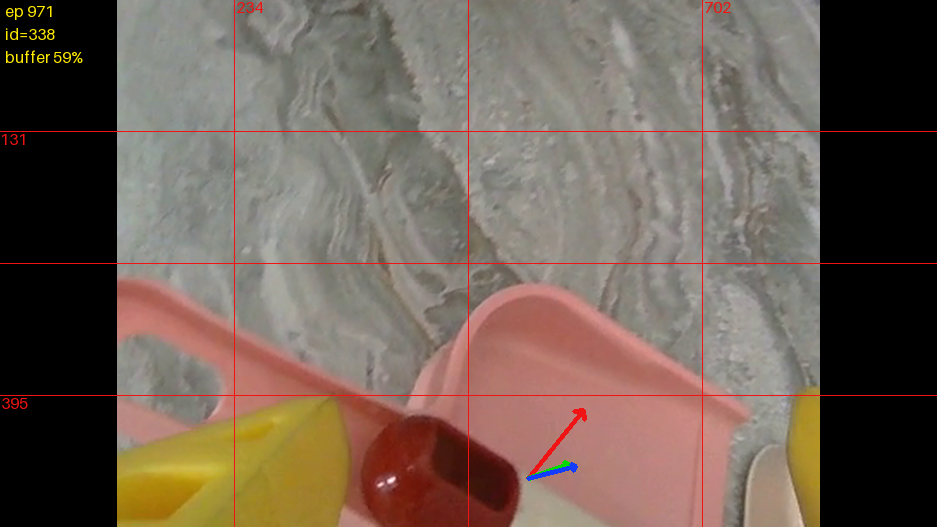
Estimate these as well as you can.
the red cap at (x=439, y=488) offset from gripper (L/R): Left: 2.6 centimetres.
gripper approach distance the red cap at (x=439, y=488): 2.7 centimetres.
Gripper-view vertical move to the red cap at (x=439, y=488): Down.
